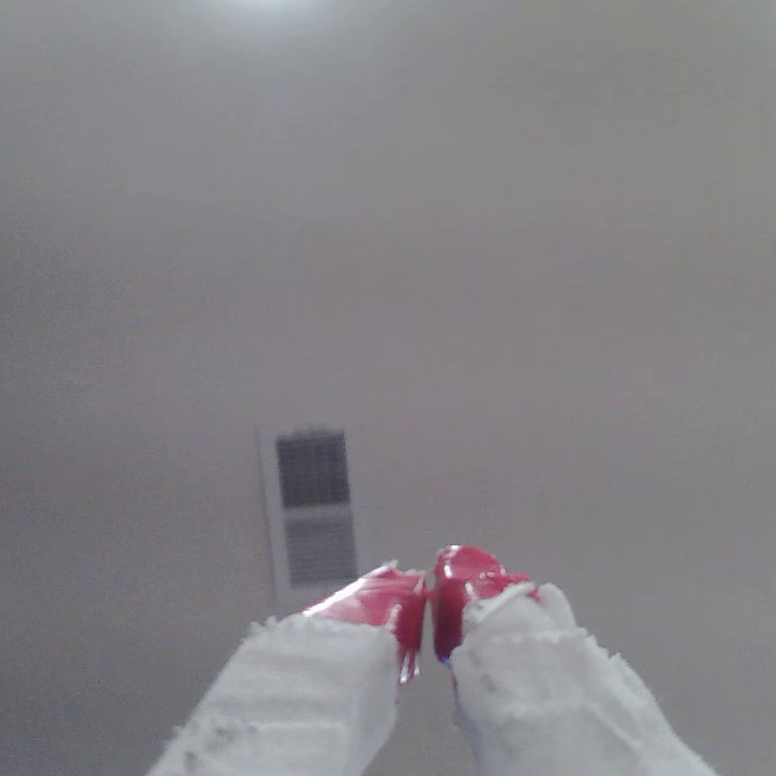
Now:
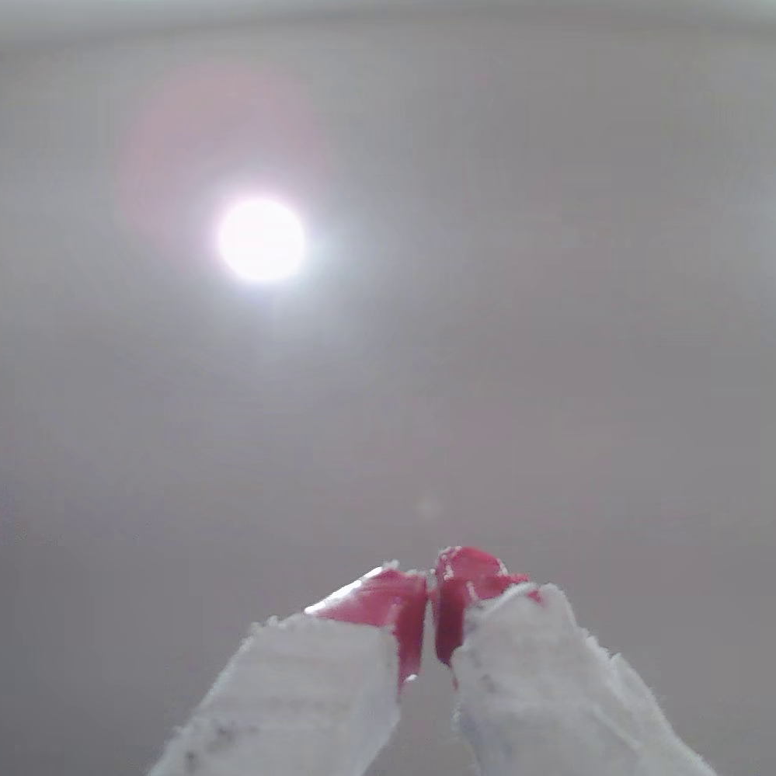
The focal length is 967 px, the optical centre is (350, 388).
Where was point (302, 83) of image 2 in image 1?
out of view
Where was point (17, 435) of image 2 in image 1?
[16, 153]
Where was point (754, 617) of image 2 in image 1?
[763, 348]
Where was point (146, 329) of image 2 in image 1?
[147, 40]
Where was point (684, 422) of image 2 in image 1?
[694, 142]
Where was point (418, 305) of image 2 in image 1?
[424, 12]
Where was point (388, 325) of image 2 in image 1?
[393, 30]
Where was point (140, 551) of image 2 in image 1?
[141, 260]
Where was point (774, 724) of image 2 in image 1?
out of view
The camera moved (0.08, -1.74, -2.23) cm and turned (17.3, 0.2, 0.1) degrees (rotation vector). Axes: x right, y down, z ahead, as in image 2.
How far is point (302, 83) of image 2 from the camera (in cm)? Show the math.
Match in image 1: out of view, so can't triangulate
Estimated depth ≈ 168.4 cm
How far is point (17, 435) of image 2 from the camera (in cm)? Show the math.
Match in image 1: (16, 153)
Lens distortion: too large to triangulate
Estimated depth ≈ 160.0 cm
